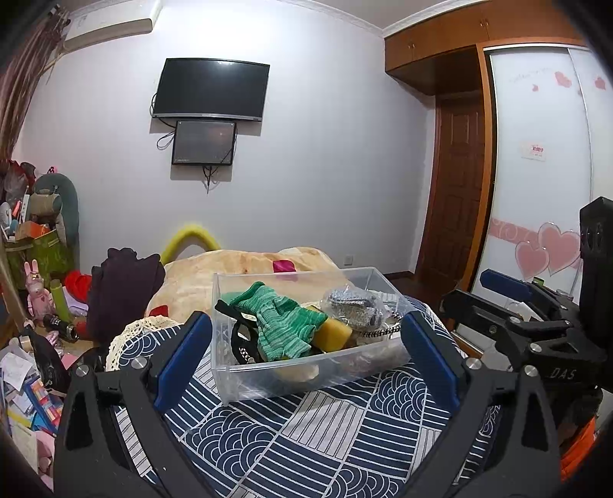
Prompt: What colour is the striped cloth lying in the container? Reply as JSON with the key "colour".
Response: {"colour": "green"}

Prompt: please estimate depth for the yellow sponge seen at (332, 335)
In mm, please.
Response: ~253 mm.

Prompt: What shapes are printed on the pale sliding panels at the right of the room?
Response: The sliding panels are printed with pink hearts.

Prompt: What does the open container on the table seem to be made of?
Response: Clear plastic

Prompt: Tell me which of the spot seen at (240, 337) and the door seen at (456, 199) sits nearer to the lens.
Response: The spot seen at (240, 337).

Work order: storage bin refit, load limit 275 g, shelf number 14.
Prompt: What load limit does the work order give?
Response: 275 g

